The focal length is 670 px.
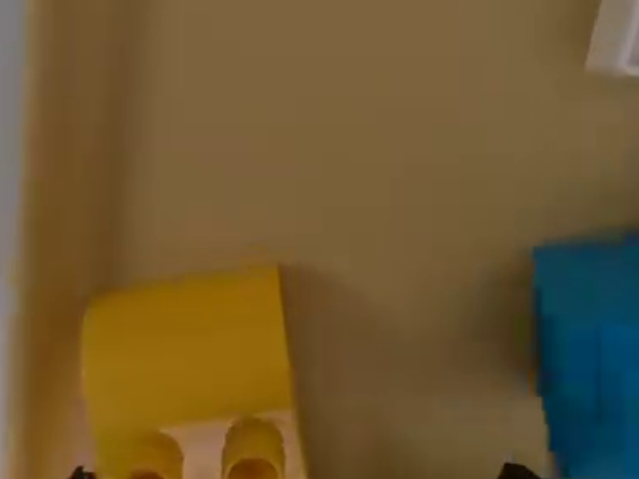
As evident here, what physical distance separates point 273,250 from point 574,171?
5.3 centimetres

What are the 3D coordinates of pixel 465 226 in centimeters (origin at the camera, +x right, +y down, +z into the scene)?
(2.5, -0.2, 11.8)

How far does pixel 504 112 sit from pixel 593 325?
0.039 metres

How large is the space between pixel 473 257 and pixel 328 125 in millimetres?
35

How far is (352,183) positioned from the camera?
0.114 m

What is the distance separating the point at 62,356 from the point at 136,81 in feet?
0.170

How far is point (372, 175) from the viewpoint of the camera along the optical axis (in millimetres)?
114

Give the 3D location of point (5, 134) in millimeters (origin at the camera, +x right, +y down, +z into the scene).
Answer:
(-52, -18, 109)

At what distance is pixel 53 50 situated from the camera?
10.5 cm

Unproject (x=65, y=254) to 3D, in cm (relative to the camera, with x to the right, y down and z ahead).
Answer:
(-4.4, 0.3, 11.4)

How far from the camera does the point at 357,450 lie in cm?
13.0

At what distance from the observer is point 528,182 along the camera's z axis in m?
0.116

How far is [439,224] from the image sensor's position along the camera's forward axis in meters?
0.117

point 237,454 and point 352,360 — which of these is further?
point 352,360

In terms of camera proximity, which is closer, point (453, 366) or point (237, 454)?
point (237, 454)

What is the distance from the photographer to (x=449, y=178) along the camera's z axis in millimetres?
115

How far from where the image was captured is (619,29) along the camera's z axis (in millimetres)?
101

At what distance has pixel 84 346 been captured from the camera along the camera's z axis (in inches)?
4.03

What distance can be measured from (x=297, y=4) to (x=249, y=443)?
6.8cm

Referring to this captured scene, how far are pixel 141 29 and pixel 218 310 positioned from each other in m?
0.046
